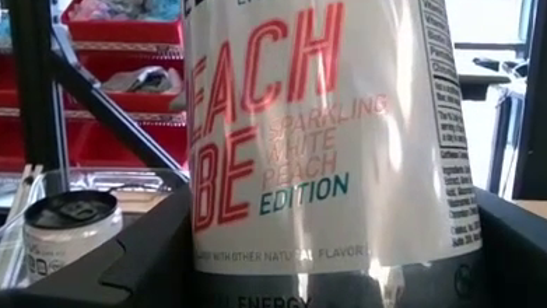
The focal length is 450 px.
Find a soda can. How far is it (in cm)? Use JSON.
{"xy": [335, 219], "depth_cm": 7.1}
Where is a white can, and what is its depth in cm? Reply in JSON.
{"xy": [72, 223], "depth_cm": 26.3}
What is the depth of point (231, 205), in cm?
7.6
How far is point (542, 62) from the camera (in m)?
0.741
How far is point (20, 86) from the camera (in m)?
0.491
